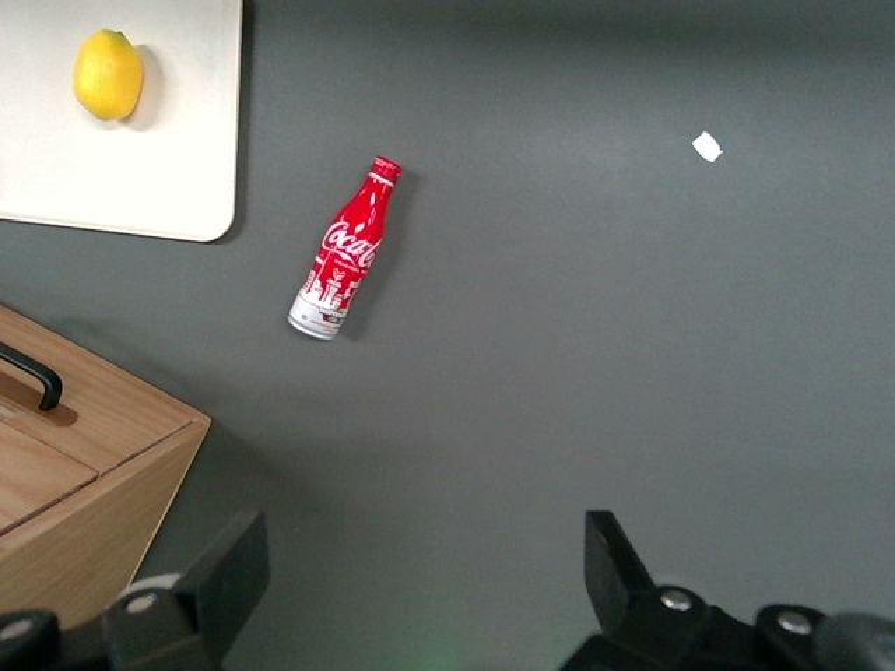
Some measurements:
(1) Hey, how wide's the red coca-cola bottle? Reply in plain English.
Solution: Around 4.9 centimetres, I'd say.
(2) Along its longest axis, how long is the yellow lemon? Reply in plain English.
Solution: I'd say 8.0 centimetres.
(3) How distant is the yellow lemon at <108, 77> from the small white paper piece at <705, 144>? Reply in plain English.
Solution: Around 57.7 centimetres.
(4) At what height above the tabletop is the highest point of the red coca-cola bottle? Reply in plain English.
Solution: Its top is 4.9 centimetres up.
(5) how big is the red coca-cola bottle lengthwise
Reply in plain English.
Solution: Best guess, 18.6 centimetres.
